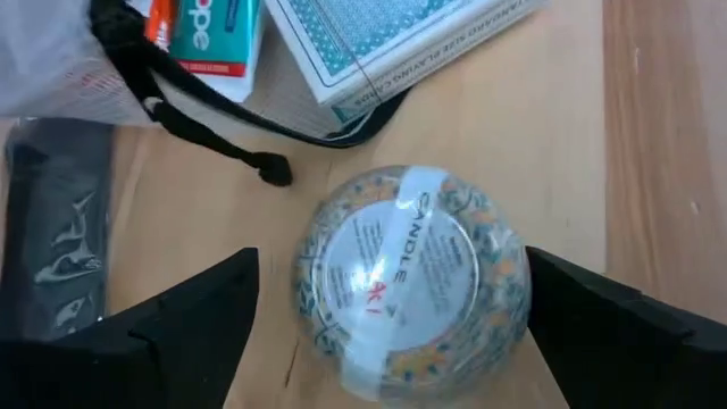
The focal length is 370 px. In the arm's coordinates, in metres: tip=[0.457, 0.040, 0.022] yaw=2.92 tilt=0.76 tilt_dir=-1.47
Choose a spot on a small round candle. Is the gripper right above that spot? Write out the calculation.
Small round candle: at (411, 278)
Where the gripper would land: (397, 268)
Gap right in the image ≈ 0.008 m
Gap up in the image ≈ -0.006 m
Image right, in the arm's axes = (cos(yaw), sin(yaw)) = (cos(2.92), sin(2.92)) = (-0.976, 0.220)
Image up, in the arm's axes = (-sin(yaw), cos(yaw)) = (-0.220, -0.976)
Move = gap right × image right + gap up × image up = 0.008 × (-0.976, 0.220) + (-0.006) × (-0.220, -0.976) = (-0.006, 0.008) m
New position = tip + move = (0.457, 0.040) + (-0.006, 0.008) = (0.451, 0.048) m
Distance to move = √((-0.006)² + 0.008²) = 0.010 m
Lined up (within 0.02 m)? 0.010 < 0.02, so yes
